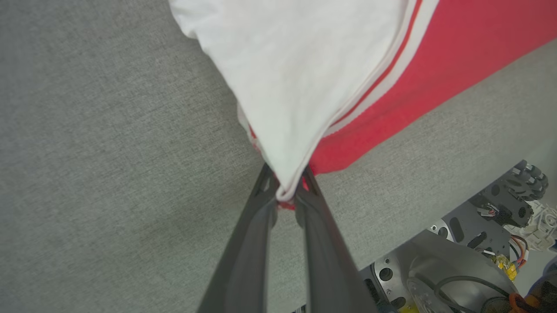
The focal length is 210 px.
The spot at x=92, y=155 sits 10.9 cm from the camera.
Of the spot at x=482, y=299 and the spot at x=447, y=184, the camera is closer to the spot at x=447, y=184.
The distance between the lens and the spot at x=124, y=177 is 11.3 cm.
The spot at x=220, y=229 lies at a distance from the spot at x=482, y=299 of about 34.8 cm.
